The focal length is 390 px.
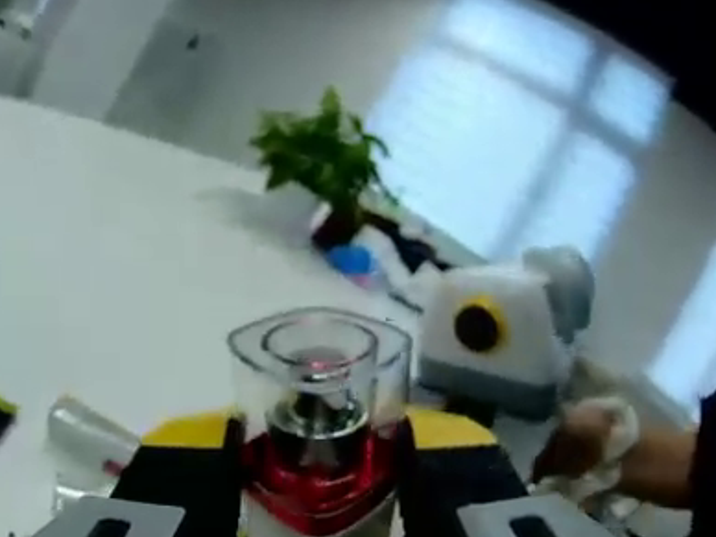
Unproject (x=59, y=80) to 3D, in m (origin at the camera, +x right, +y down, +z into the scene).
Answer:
(-1.855, -1.186, 1.732)

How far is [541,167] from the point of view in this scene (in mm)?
2017

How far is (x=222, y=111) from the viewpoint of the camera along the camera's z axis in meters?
2.50

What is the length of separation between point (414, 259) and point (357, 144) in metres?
0.51

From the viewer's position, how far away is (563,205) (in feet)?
6.54

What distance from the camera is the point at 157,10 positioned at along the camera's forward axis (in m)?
2.00

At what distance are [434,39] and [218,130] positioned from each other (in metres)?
1.59

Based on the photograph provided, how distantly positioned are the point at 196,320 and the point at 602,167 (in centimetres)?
228.4

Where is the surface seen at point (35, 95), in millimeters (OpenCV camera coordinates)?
(-1973, -1069, 1641)

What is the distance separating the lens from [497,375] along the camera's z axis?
0.17 m

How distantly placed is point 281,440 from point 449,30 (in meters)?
2.58

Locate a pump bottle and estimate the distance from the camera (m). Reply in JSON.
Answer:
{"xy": [314, 366], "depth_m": 0.085}

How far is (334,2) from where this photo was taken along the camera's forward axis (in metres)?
2.24

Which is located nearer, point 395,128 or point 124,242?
point 124,242

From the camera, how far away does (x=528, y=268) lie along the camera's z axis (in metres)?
0.19

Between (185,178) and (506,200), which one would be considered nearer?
(185,178)

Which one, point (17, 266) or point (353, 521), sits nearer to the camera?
point (353, 521)

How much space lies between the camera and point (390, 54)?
2.19m

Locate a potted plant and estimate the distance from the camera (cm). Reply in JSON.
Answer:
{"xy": [323, 159], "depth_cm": 89.3}
